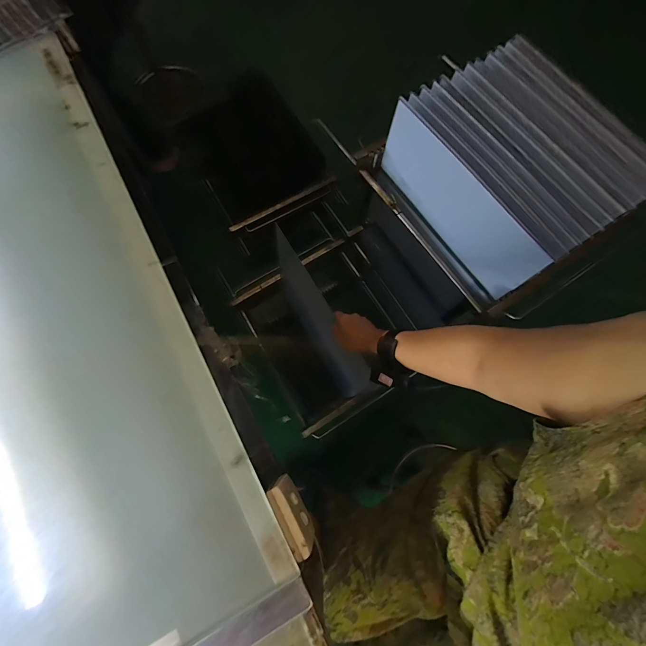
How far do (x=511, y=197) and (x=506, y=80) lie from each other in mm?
300

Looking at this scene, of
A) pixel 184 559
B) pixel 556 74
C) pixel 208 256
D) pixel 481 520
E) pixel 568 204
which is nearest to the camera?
pixel 184 559

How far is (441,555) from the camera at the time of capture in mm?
423

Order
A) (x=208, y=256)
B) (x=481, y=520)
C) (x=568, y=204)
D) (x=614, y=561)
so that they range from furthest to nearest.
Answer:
(x=208, y=256) > (x=568, y=204) > (x=481, y=520) > (x=614, y=561)

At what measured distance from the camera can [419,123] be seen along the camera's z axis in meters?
0.586

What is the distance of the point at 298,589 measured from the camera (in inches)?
13.17

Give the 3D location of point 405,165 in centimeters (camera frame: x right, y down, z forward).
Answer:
(17.5, -33.5, 67.9)

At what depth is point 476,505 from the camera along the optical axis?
0.416 meters

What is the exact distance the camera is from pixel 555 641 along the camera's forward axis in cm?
20.7

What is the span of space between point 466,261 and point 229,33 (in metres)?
1.046

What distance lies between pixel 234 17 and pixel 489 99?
34.16 inches

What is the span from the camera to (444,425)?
1004mm

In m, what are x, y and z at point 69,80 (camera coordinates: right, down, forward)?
(-0.415, -0.397, 0.522)

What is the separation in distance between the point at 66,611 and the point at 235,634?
1.485ft

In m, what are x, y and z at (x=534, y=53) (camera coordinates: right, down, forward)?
(0.428, -0.544, 0.645)

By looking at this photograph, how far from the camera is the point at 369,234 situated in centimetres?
96.7

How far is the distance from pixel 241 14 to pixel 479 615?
1.472 metres

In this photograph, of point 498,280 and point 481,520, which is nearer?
point 481,520

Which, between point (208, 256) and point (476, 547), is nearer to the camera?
point (476, 547)

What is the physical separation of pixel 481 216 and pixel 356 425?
76.0 centimetres

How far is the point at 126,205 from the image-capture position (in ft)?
1.503

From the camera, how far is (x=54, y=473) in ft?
2.059

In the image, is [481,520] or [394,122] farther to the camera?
[394,122]
